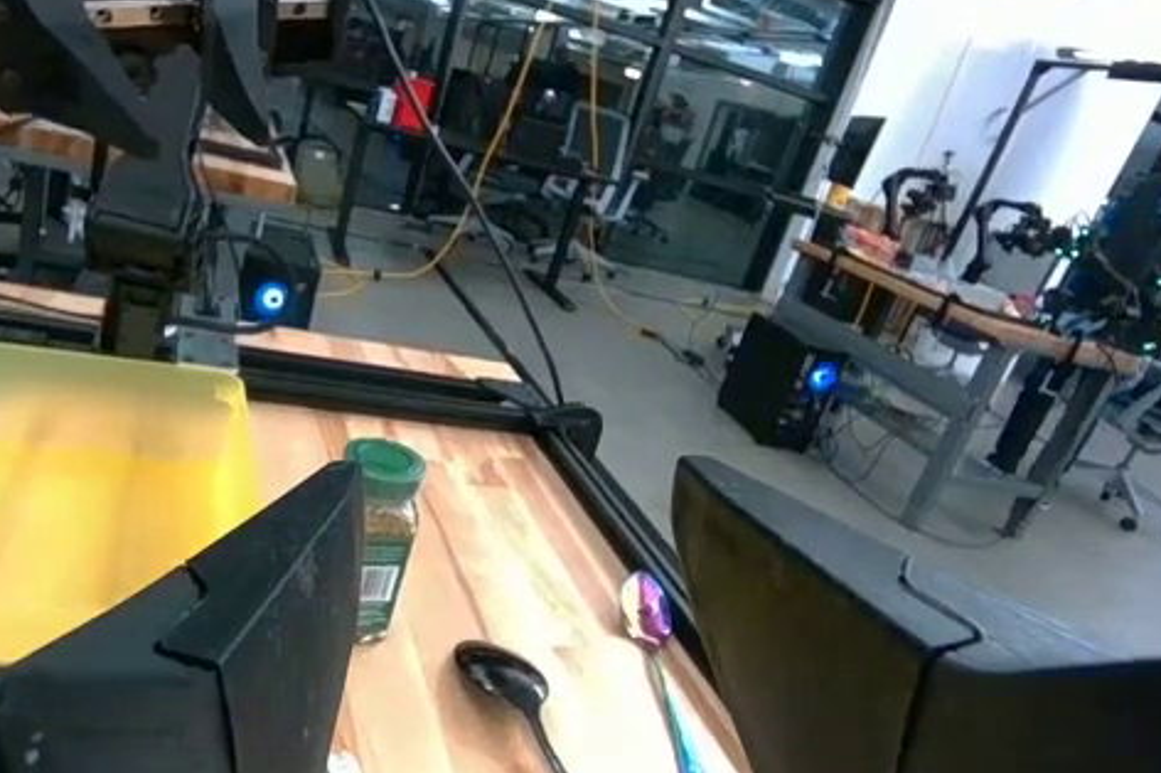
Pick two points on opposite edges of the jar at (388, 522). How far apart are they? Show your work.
Actual size ≈ 9.7 cm
Edges: (383, 440), (394, 607)
Apparent size = √((394 − 383)² + (607 − 440)²) = 167 px
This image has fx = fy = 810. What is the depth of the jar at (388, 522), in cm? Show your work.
Depth = focal length × actual size ÷ apparent size = 810 × 9.7 ÷ 167 = 47.0 cm
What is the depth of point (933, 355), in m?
3.48
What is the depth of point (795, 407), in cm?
343.1
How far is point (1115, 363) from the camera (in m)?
2.85
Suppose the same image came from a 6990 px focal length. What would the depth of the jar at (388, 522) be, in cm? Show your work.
Depth = focal length × actual size ÷ apparent size = 6990 × 9.7 ÷ 167 = 406.0 cm
